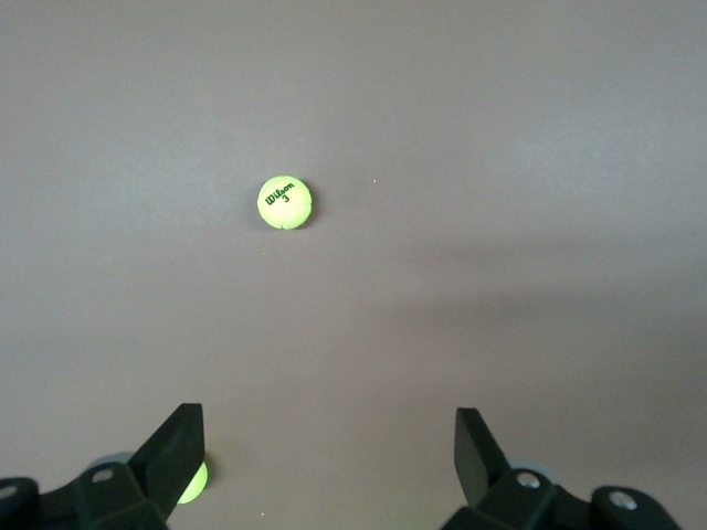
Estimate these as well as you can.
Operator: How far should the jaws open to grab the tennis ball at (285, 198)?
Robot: 6.6 centimetres
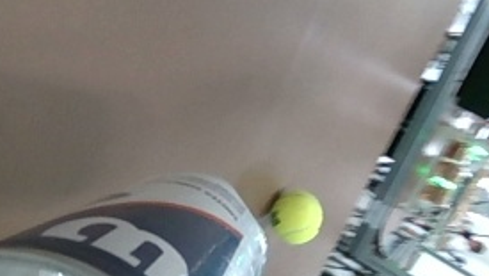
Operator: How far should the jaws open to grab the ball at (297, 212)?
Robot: 6.5 centimetres
